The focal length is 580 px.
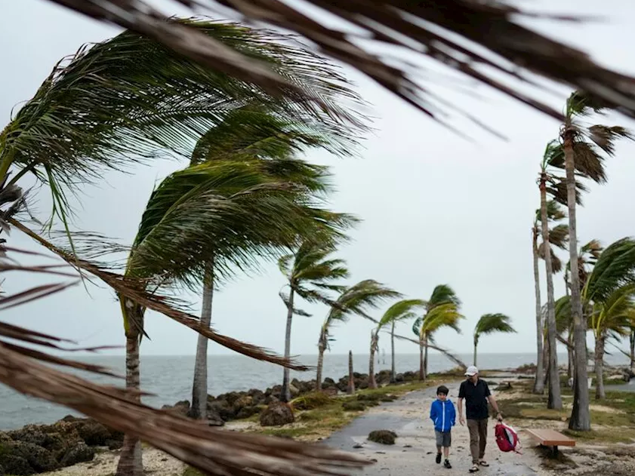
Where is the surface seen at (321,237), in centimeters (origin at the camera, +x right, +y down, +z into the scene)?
(5, -1, 809)

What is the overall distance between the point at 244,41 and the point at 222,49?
3.17m

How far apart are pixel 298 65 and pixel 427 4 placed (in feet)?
9.77

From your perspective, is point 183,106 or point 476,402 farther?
point 476,402

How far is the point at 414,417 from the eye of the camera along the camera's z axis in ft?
62.1

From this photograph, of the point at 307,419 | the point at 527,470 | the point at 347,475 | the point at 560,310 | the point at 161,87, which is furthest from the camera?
the point at 560,310

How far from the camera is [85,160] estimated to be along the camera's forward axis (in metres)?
5.10

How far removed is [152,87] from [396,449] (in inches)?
417

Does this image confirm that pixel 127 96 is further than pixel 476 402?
No

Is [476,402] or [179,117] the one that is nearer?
[179,117]

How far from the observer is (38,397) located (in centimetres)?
97

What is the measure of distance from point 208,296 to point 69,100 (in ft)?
39.6

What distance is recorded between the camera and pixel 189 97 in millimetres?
4597

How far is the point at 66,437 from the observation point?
45.2ft

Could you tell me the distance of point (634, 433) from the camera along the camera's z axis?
50.6ft

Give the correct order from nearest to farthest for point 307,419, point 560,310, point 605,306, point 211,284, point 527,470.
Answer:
1. point 211,284
2. point 527,470
3. point 307,419
4. point 605,306
5. point 560,310

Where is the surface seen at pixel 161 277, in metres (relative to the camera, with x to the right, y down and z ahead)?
(-1.91, 0.48, 7.09)

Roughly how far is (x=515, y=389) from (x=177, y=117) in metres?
31.6

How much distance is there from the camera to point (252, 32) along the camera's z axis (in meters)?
3.96

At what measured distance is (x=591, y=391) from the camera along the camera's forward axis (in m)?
30.9

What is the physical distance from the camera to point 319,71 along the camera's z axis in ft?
12.1

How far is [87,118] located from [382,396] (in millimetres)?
24461

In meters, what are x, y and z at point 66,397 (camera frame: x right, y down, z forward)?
(-0.43, 0.28, 1.00)
